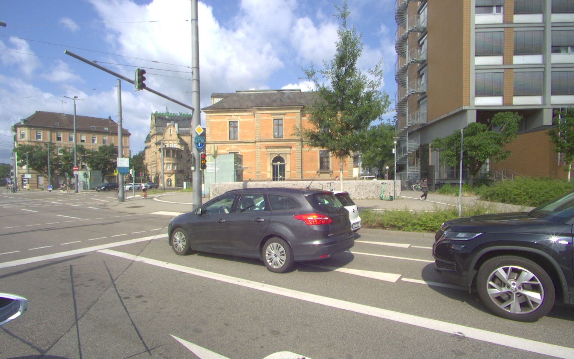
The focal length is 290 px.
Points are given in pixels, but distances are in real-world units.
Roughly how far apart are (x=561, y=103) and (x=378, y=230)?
29.6 metres

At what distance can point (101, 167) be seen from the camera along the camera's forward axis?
249 ft

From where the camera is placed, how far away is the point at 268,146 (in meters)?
38.8

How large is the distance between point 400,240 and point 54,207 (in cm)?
2273

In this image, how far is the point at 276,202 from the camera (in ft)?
22.6

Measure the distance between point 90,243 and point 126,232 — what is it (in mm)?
1822

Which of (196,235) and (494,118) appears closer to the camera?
(196,235)

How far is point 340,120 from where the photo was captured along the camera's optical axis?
10796mm

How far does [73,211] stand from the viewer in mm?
17691

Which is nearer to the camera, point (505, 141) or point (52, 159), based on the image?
point (505, 141)

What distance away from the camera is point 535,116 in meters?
27.8

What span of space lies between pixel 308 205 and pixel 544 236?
10.2 feet

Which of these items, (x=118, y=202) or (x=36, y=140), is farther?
(x=36, y=140)

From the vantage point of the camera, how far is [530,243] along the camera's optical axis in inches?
127

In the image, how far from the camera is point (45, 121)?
76278 millimetres

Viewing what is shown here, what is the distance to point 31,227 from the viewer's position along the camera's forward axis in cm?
1105

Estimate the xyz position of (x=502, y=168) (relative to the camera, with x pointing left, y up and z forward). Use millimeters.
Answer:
(-20153, 1481, 27432)

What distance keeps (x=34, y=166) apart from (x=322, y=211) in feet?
288

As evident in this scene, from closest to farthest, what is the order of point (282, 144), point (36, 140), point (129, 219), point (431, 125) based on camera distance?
point (129, 219) < point (431, 125) < point (282, 144) < point (36, 140)

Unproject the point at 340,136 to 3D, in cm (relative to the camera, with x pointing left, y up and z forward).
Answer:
(-184, 160, 1013)

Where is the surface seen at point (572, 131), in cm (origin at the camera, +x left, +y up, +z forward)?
(-1523, 273, 1566)

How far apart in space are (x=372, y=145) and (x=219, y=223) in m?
7.70

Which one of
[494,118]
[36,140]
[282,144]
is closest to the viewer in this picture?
[494,118]
